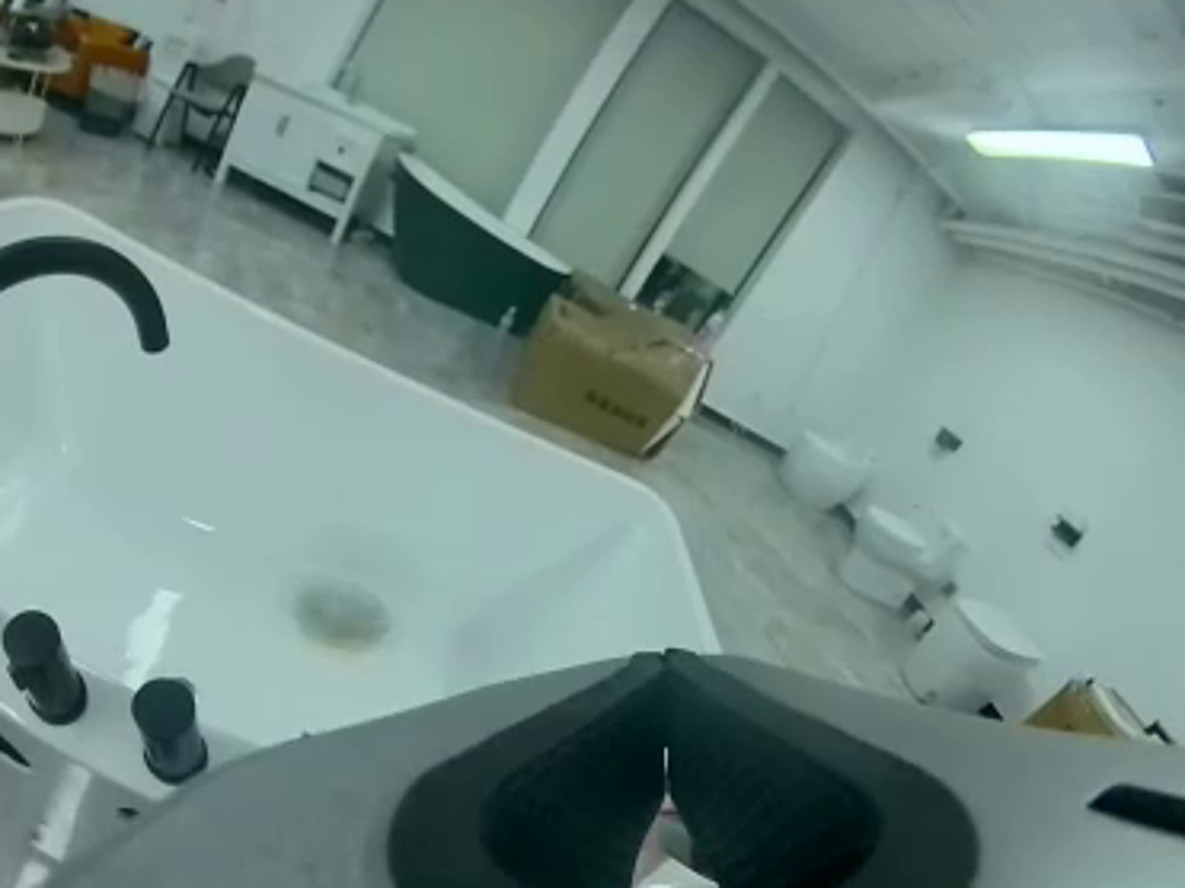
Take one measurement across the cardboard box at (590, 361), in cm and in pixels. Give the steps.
Actual span ≈ 85.7 cm
Edges: (532, 332), (692, 412)
Span in the image = √((692 - 532)² + (412 - 332)²) = 179 px
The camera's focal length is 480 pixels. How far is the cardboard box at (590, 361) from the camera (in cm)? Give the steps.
Depth = focal length · actual span / span in the image = 480 · 85.7 / 179 = 229.8 cm
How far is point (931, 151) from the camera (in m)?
3.146
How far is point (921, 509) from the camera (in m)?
2.943
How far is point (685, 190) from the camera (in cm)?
332.1
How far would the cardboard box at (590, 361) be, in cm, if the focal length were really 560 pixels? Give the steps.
Depth = focal length · actual span / span in the image = 560 · 85.7 / 179 = 268.1 cm
